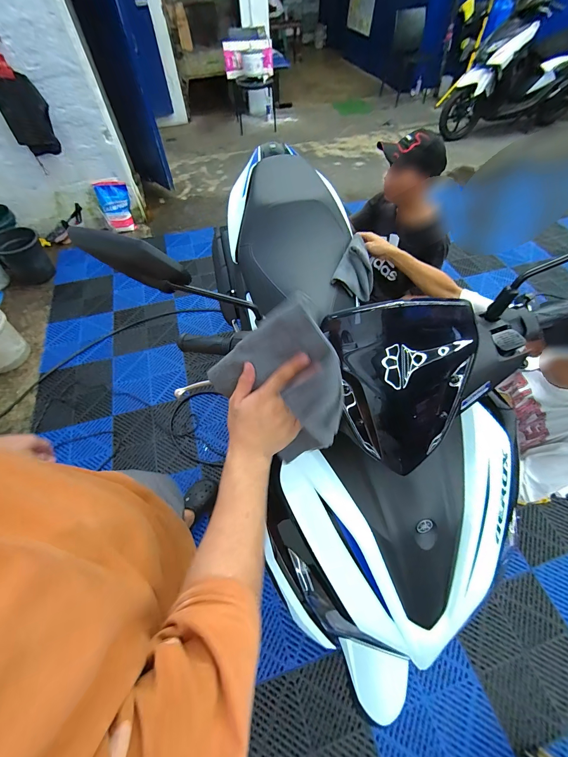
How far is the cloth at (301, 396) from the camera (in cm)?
43.1
